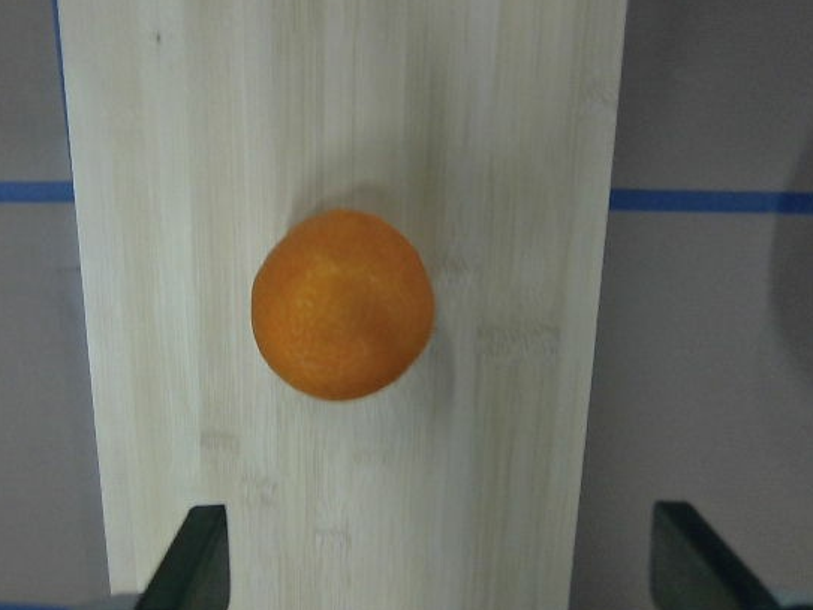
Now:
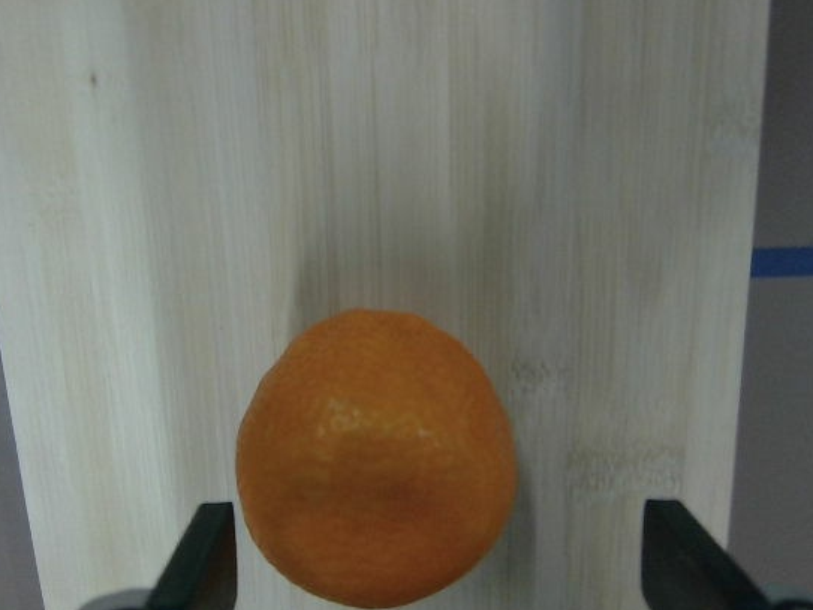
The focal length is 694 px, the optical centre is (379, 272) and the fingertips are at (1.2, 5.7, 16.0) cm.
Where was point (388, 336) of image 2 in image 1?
[354, 223]
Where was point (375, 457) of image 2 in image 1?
[341, 292]
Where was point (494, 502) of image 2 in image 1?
[416, 327]
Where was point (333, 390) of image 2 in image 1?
[317, 250]
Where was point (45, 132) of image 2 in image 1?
[121, 74]
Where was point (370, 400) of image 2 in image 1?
[340, 257]
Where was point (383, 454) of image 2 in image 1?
[347, 290]
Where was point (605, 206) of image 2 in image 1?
[510, 150]
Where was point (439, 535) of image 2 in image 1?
[379, 346]
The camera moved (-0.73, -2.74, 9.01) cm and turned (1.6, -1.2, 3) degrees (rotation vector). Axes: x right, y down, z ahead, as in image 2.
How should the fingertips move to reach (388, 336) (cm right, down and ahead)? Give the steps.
In image 1: (354, 223)
Lens distortion: small
Corrected for the turn = (354, 223) rotated by (-1.6, 1.2, -3) degrees = (367, 243)
Parallax in y = 243 - 336 = -93 px
Pixels from centre = 243 - 272 = -29 px
Depth = (focal length * move down - pixels from centre * move ahead) / parallax = (694 * (-2.74) - (-29) * 9.01) / (-93) = (-1901.56 - (-261.29)) / (-93) = -1640.27 / (-93) = 17.6 cm
Right of the camera = (x - centre x) * depth / focal length = (388 - 379) * 17.6 / 694 = 0.2 cm
Down from the camera = (y - centre y) * depth / focal length = (336 - 272) * 17.6 / 694 = 1.6 cm
Offset = (right, down, depth) - fingertips = (0.2, 1.6, 17.6) - (1.2, 5.7, 16.0) = (-1.0, -4.1, 1.6) cm
Between the fingers? no
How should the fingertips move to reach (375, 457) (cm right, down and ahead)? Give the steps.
In image 1: (341, 292)
Lens distortion: small
Corrected for the turn = (341, 292) rotated by (-1.6, 1.2, -3) degrees = (357, 313)
Parallax in y = 313 - 457 = -144 px
Pixels from centre = 313 - 272 = 41 px
Depth = (focal length * move down - pixels from centre * move ahead) / parallax = (694 * (-2.74) - 41 * 9.01) / (-144) = (-1901.56 - 369.41) / (-144) = -2270.97 / (-144) = 15.8 cm
Right of the camera = (x - centre x) * depth / focal length = (375 - 379) * 15.8 / 694 = -0.1 cm
Down from the camera = (y - centre y) * depth / focal length = (457 - 272) * 15.8 / 694 = 4.2 cm
Offset = (right, down, depth) - fingertips = (-0.1, 4.2, 15.8) - (1.2, 5.7, 16.0) = (-1.3, -1.5, -0.2) cm
Between the fingers? maybe
